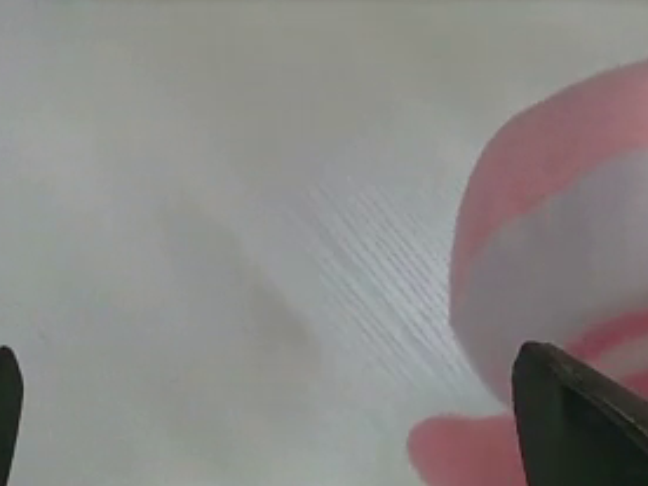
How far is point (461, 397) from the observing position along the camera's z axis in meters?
0.49

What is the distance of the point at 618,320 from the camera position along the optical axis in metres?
0.22

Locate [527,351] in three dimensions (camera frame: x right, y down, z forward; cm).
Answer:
(3.1, 1.7, 14.3)

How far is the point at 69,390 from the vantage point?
44.0cm

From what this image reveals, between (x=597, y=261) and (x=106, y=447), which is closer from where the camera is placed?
(x=597, y=261)

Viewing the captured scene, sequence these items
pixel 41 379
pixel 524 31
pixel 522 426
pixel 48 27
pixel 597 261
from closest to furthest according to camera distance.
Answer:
pixel 522 426, pixel 597 261, pixel 41 379, pixel 48 27, pixel 524 31

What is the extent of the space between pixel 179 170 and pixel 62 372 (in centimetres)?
11.9

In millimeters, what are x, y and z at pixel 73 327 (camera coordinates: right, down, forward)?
(-124, 42, 446)

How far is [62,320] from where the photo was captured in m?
0.45

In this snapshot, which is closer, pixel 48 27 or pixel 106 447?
pixel 106 447

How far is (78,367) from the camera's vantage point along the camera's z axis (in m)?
0.44

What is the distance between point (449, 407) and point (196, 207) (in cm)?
16.8

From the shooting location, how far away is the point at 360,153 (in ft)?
1.64

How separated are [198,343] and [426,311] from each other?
12.2 centimetres

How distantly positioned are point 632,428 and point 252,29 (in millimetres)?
423

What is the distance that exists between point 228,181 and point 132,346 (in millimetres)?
99

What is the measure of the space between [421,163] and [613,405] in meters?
0.40

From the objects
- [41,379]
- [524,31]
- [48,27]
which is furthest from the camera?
[524,31]

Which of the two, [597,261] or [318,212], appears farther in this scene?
[318,212]

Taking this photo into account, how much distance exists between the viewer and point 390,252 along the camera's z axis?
49.4cm

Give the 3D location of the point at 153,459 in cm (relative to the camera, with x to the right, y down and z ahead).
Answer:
(-8.4, 10.6, 44.3)

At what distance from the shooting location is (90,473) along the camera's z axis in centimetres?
43.5

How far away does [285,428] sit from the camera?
1.517 feet
